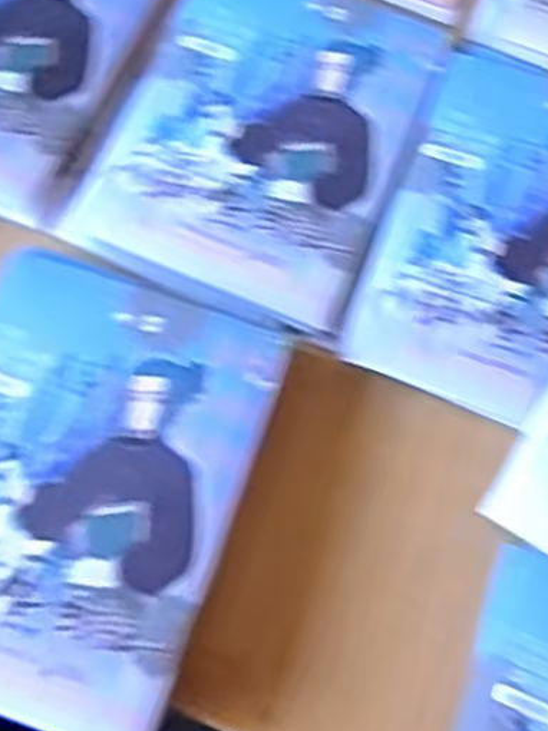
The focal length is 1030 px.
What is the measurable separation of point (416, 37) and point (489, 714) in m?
0.26

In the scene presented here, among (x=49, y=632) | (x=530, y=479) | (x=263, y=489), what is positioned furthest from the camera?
(x=263, y=489)

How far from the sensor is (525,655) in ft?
1.18

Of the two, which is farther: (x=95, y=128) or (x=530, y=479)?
(x=95, y=128)

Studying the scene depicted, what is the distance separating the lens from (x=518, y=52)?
42.5 centimetres

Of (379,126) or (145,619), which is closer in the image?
(145,619)

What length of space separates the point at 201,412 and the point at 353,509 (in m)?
0.07

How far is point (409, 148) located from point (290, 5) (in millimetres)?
82

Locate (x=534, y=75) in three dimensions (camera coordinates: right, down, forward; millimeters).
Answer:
(110, -122, 419)

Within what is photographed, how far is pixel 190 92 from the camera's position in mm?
413

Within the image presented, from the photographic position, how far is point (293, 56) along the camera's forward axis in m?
0.41

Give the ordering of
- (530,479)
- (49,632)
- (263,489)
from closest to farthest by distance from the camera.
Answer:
(530,479) < (49,632) < (263,489)

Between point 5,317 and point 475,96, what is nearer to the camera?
point 5,317

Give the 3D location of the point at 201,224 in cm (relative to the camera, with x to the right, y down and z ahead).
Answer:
(-2.8, -5.5, 39.9)

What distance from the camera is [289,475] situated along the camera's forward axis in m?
0.39

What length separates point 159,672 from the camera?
1.119 feet

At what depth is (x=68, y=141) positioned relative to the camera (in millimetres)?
409

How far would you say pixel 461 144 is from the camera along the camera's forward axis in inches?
15.95

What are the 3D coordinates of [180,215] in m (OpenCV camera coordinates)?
(-0.037, -0.058, 0.401)

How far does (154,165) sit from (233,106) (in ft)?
0.13

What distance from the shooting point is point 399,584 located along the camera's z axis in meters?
0.38

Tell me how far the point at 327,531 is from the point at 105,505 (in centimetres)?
8.1

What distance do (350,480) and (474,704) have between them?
0.08 meters
